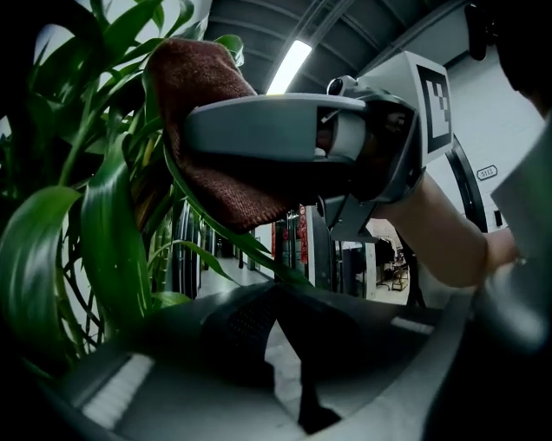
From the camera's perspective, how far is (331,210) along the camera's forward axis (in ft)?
0.378

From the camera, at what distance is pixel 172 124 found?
2.66 inches

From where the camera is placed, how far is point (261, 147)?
7.4 cm

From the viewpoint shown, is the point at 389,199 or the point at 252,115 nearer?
the point at 252,115

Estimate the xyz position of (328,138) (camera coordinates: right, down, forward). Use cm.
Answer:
(3.4, -5.4, 7.4)

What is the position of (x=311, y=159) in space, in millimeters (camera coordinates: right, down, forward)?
(22, -39, 77)

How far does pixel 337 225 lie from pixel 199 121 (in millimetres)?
138

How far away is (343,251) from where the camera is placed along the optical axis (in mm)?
1747

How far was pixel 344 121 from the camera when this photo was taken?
0.064 metres

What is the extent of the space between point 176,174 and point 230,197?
1.87 inches

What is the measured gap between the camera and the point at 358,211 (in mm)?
110

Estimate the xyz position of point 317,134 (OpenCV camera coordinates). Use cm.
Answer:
(2.4, -5.0, 6.7)

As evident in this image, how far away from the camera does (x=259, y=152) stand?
0.076m

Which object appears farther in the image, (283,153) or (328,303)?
(283,153)

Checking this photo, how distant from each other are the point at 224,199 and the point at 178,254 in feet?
7.080

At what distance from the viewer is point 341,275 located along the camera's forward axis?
5.501 feet

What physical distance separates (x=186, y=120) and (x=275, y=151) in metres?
0.065

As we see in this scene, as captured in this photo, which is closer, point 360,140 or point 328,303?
point 328,303

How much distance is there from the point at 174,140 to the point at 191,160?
0.021 m

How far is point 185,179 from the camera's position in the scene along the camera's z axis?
0.275 ft

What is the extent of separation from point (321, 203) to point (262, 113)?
0.086 m
